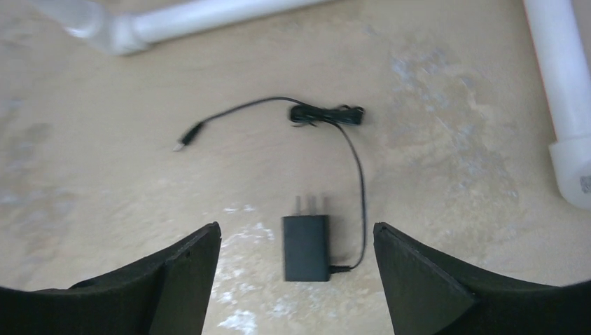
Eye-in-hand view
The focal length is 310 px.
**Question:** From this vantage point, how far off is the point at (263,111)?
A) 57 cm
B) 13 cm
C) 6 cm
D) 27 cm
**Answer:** D)

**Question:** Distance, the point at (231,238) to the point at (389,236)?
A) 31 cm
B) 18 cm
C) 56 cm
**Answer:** B)

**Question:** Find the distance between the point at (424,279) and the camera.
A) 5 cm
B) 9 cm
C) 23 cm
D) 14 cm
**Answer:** B)

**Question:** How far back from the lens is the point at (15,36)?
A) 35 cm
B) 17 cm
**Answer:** A)

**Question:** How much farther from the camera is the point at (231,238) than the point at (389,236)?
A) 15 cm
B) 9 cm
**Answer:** A)

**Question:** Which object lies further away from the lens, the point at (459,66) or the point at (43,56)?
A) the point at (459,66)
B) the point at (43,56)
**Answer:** B)

